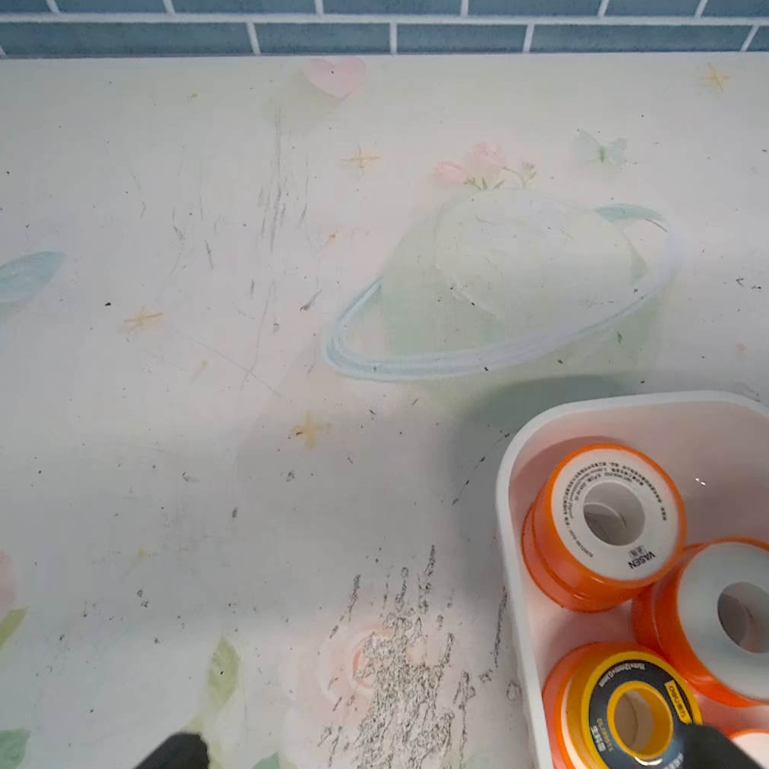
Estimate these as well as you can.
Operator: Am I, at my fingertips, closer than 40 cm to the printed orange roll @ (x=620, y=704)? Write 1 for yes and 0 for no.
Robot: 1
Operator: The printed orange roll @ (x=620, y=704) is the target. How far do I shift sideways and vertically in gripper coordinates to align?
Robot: right: 8.5 cm; down: 12.3 cm
